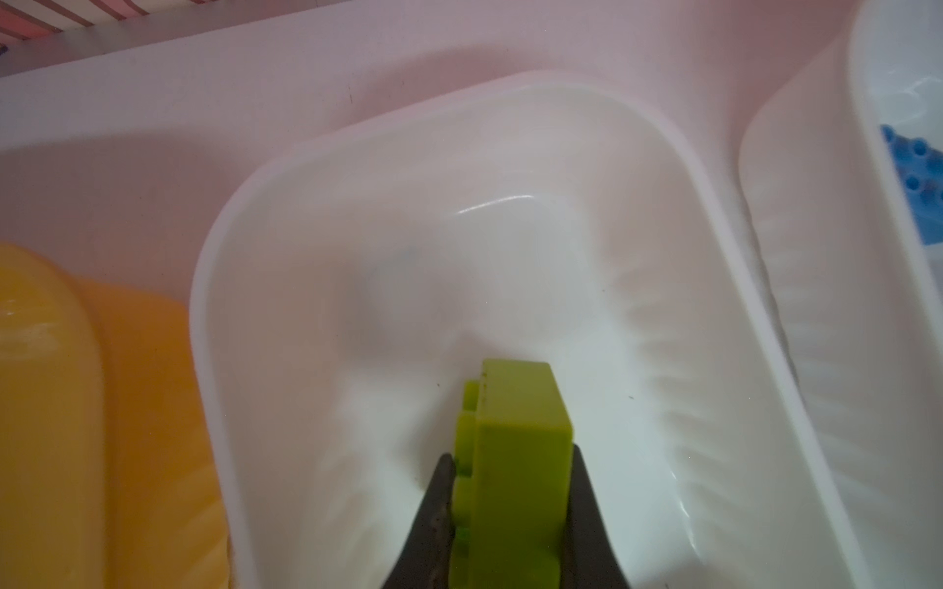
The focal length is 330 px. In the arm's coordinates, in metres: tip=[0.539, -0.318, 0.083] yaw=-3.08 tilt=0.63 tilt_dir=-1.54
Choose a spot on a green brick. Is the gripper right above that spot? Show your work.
Green brick: pixel (515, 460)
Going straight down, the gripper lands at: (471, 479)
Offset right in the image ≈ 0.008 m
Offset up in the image ≈ 0.014 m
Image right, in the arm's axes = (cos(yaw), sin(yaw)) = (cos(-3.08), sin(-3.08)) = (-0.998, -0.062)
Image up, in the arm's axes = (-sin(yaw), cos(yaw)) = (0.062, -0.998)
Move = offset right × image right + offset up × image up = 0.008 × (-0.998, -0.062) + 0.014 × (0.062, -0.998) = (-0.007, -0.014) m
New position = tip + move = (0.539, -0.318) + (-0.007, -0.014) = (0.532, -0.332) m
Length of the move = √((-0.007)² + (-0.014)²) = 0.016 m
Lined up (within 0.02 m)? 0.016 < 0.02, so yes
